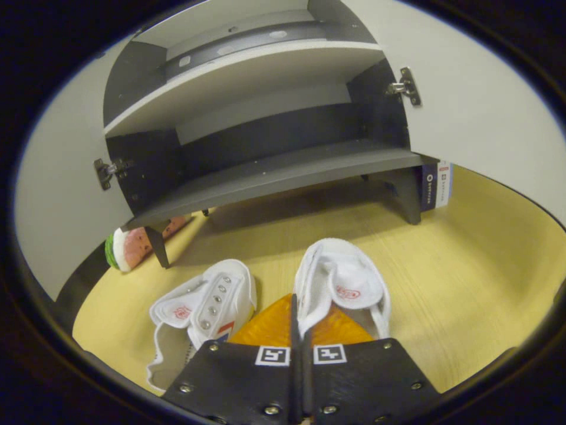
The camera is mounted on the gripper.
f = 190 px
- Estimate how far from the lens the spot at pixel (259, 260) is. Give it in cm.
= 27.2
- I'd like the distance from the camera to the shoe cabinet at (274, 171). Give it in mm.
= 280
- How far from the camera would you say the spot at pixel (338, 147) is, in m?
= 0.350
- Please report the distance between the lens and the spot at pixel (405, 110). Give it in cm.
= 17.4
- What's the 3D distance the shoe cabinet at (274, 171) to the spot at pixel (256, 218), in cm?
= 15.2
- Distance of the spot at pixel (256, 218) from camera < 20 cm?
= No
